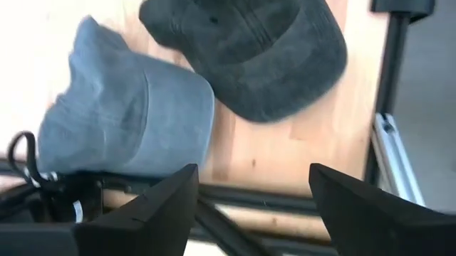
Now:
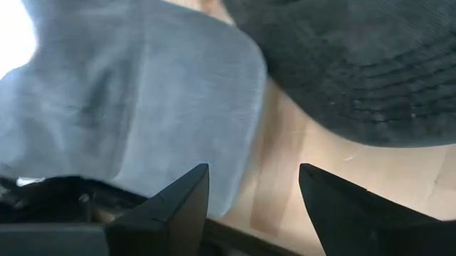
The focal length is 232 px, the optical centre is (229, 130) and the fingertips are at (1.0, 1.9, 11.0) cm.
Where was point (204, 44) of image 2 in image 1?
[181, 83]
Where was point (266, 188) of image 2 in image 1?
[219, 155]
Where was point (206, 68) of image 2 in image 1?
[184, 96]
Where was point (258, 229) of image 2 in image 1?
[217, 180]
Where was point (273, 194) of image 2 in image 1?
[223, 158]
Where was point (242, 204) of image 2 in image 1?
[207, 167]
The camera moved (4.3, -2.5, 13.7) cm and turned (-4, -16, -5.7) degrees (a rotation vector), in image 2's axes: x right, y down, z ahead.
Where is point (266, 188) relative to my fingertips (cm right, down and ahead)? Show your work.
Same point in image 1: (219, 155)
Lens distortion: small
Without the rotation = (219, 155) rotated by (4, 16, 5.7) degrees = (283, 141)
Shift in y = 141 − 188 = -47 px
Pixels from centre = 141 − 130 = 11 px
Depth = (focal length × move down − pixels from centre × move ahead) / shift = (232 × (-2.5) − 11 × 13.7) / (-47) = (-580 − 150.7) / (-47) = -730.7 / (-47) = 15.5 cm
Right of the camera = (x − centre x) × depth / focal length = (266 − 229) × 15.5 / 232 = 2.5 cm
Down from the camera = (y − centre y) × depth / focal length = (188 − 130) × 15.5 / 232 = 3.9 cm
Offset = (right, down, depth) − fingertips = (2.5, 3.9, 15.5) − (1.0, 1.9, 11.0) = (1.5, 2.0, 4.5) cm
If I closed now, would that point be between the fingertips? no
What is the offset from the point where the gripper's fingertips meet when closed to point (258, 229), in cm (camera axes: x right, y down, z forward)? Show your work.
Same point in image 1: (217, 180)
Lens distortion: small
Without the rotation = (217, 180) rotated by (4, 16, 5.7) degrees = (278, 166)
Shift in y = 166 − 229 = -63 px
Pixels from centre = 166 − 130 = 36 px
Depth = (focal length × move down − pixels from centre × move ahead) / shift = (232 × (-2.5) − 36 × 13.7) / (-63) = (-580 − 493.2) / (-63) = -1073.2 / (-63) = 17.0 cm
Right of the camera = (x − centre x) × depth / focal length = (258 − 229) × 17.0 / 232 = 2.1 cm
Down from the camera = (y − centre y) × depth / focal length = (229 − 130) × 17.0 / 232 = 7.3 cm
Offset = (right, down, depth) − fingertips = (2.1, 7.3, 17.0) − (1.0, 1.9, 11.0) = (1.1, 5.4, 6.0) cm
If I closed now, would that point be between the fingertips? no
